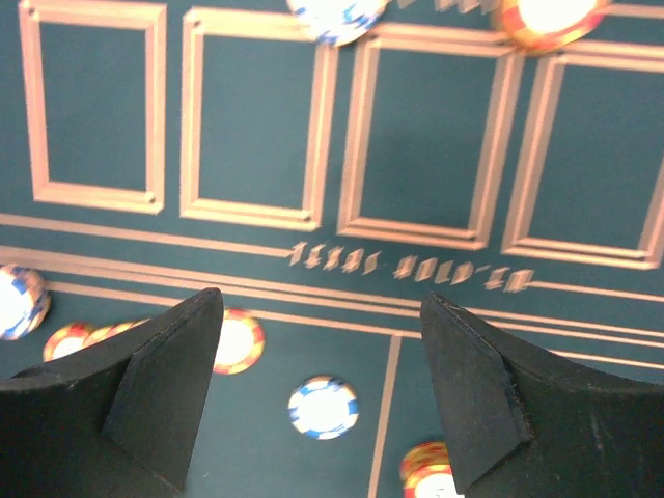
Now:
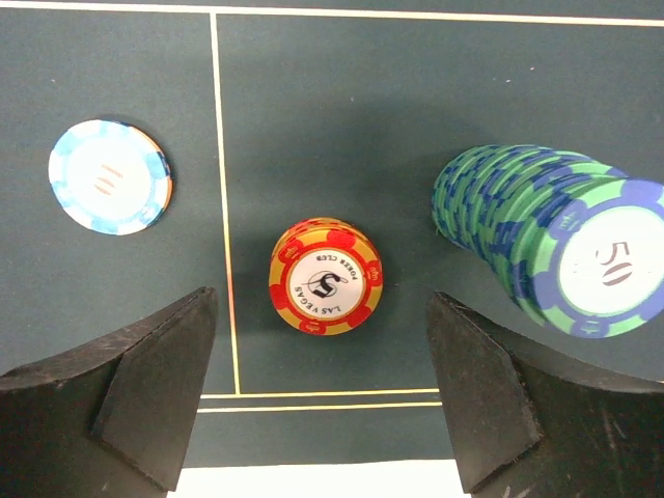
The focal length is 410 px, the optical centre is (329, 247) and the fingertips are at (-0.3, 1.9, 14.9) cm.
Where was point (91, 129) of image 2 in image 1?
[322, 385]
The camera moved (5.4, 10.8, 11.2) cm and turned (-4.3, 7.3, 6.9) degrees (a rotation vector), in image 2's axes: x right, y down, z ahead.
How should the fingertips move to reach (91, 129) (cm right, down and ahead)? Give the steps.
Match in image 1: (322, 385)
Lens distortion: small
Corrected for the turn = (322, 385) rotated by (4.3, -7.3, -6.9) degrees = (285, 355)
Shift in y = 355 - 129 = 226 px
Pixels from centre = 355 - 247 = 108 px
Depth = (focal length * move down - pixels from centre * move ahead) / shift = (410 * 10.8 - 108 * 11.2) / 226 = (4428 - 1209.6) / 226 = 3218.4 / 226 = 14.2 cm
Right of the camera ~ -8.4 cm
Down from the camera ~ -4.2 cm
Offset = (right, down, depth) - fingertips = (-8.4, -4.2, 14.2) - (-0.3, 1.9, 14.9) = (-8.1, -6.1, -0.7) cm
Would closing now pinch that exact spot? no
